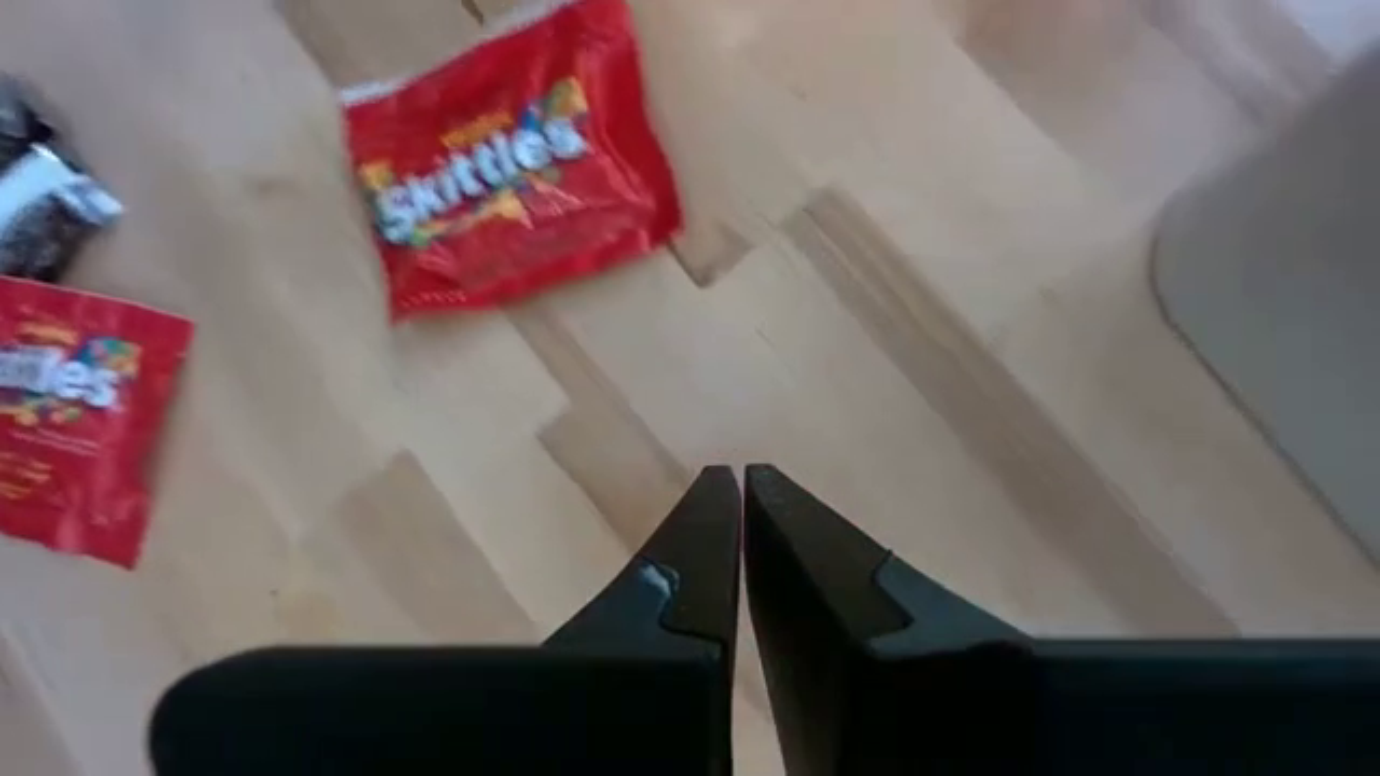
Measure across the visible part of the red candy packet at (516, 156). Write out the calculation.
True size: about 7.7 cm
Opposite edges: (368, 195), (647, 122)
Size in the image = sqrt((647 - 368)^2 + (195 - 122)^2) = 288 px
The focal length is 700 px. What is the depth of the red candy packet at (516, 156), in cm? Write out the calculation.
Depth = focal length * true size / size in the image = 700 * 7.7 / 288 = 18.7 cm
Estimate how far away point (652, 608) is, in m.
0.06
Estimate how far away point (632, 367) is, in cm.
17.9
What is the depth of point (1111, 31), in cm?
16.5
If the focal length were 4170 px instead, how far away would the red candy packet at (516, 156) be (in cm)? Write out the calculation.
Depth = focal length * true size / size in the image = 4170 * 7.7 / 288 = 111.5 cm
